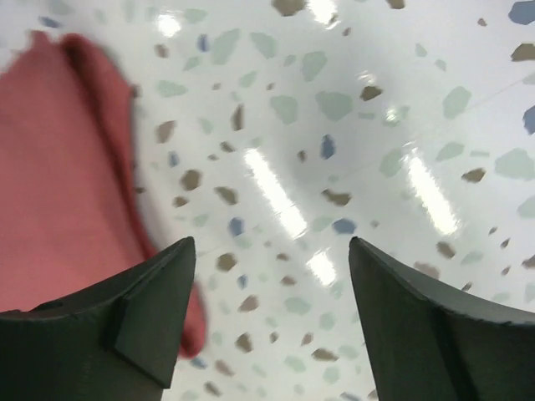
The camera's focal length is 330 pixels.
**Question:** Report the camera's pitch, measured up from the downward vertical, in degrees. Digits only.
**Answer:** 22

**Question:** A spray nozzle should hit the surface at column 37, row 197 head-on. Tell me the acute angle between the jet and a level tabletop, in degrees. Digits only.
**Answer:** 87

